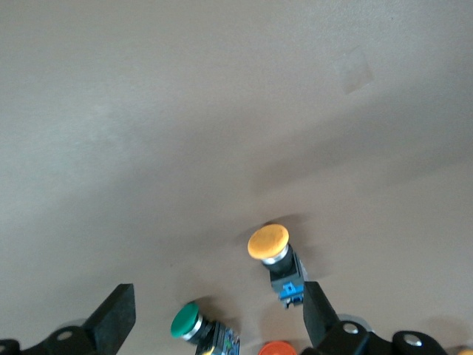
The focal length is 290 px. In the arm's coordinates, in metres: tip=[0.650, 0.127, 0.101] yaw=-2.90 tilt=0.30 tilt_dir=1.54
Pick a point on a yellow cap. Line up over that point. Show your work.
Yellow cap: pixel (270, 239)
Where the gripper would land: (237, 201)
Error right in the image ≈ 0.030 m
Error up in the image ≈ -0.024 m
Image right, in the arm's axes = (cos(yaw), sin(yaw)) = (cos(-2.90), sin(-2.90)) = (-0.971, -0.239)
Image up, in the arm's axes = (-sin(yaw), cos(yaw)) = (0.239, -0.971)
Move = error right × image right + error up × image up = 0.030 × (-0.971, -0.239) + (-0.024) × (0.239, -0.971) = (-0.035, 0.016) m
Goal = tip + move = (0.650, 0.127) + (-0.035, 0.016) = (0.615, 0.143) m
Length of the move = √((-0.035)² + 0.016²) = 0.038 m
Already lined up (within 0.02 m)? 0.038 ≥ 0.02, so no
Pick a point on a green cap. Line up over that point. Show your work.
Green cap: pixel (185, 321)
Where the gripper would land: (237, 201)
Error right in the image ≈ -0.055 m
Error up in the image ≈ -0.128 m
Image right, in the arm's axes = (cos(yaw), sin(yaw)) = (cos(-2.90), sin(-2.90)) = (-0.971, -0.239)
Image up, in the arm's axes = (-sin(yaw), cos(yaw)) = (0.239, -0.971)
Move = error right × image right + error up × image up = -0.055 × (-0.971, -0.239) + (-0.128) × (0.239, -0.971) = (0.023, 0.137) m
Goal = tip + move = (0.650, 0.127) + (0.023, 0.137) = (0.673, 0.264) m
Length of the move = √(0.023² + 0.137²) = 0.139 m
Already lined up (within 0.02 m)? 0.139 ≥ 0.02, so no
